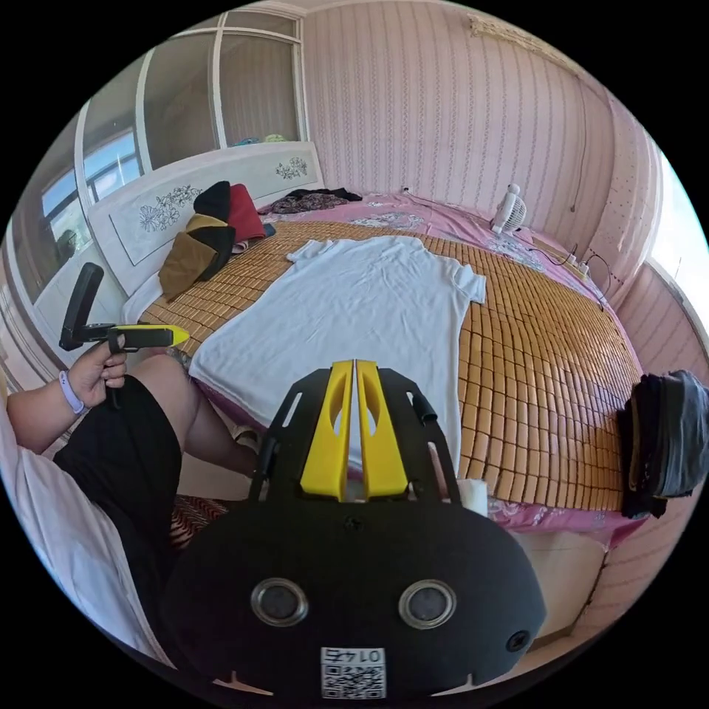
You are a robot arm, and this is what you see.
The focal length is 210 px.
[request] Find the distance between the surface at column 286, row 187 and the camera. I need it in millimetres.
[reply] Approximately 1222mm.
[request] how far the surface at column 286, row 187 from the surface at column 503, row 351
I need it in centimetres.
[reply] Around 178.1cm, point to point.
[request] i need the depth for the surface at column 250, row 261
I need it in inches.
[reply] About 23.1in.
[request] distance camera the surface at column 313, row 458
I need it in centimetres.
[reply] Looks like 6.6cm.
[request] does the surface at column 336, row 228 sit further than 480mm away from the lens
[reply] yep
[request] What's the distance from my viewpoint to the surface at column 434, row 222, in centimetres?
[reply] Maybe 83.5cm.
